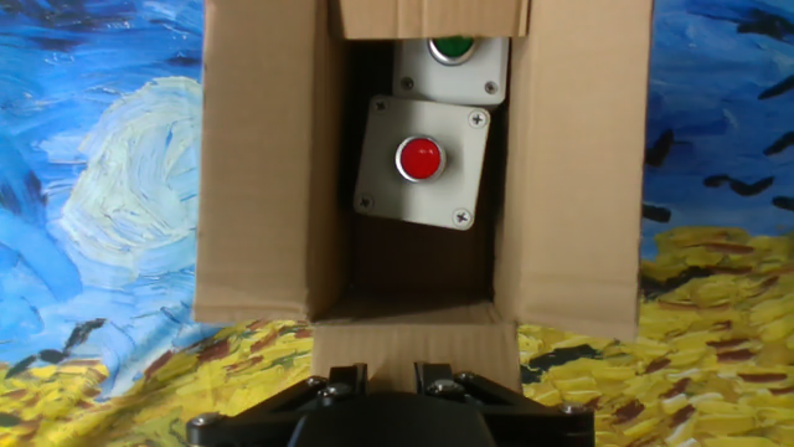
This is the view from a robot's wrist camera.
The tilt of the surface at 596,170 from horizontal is 33 deg.
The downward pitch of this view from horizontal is 86 deg.
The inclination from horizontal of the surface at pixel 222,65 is 17 deg.
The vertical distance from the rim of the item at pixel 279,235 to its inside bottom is 16 cm.
